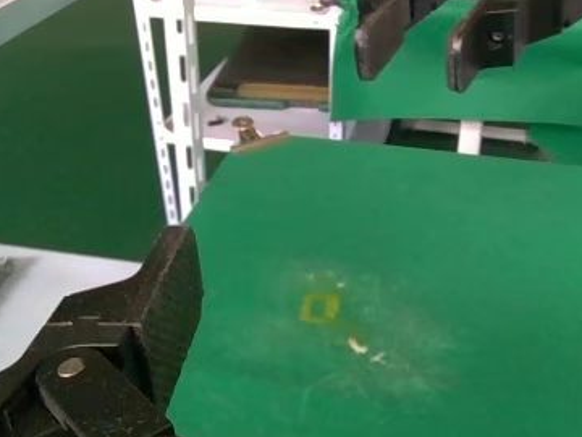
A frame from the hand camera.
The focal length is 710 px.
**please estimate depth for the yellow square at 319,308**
574 millimetres

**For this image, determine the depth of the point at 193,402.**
500 millimetres

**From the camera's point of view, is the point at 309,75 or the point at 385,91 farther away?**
the point at 309,75

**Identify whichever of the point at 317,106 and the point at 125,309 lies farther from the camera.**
the point at 317,106

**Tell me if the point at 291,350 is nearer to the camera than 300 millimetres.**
no

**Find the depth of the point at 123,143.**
2295 millimetres

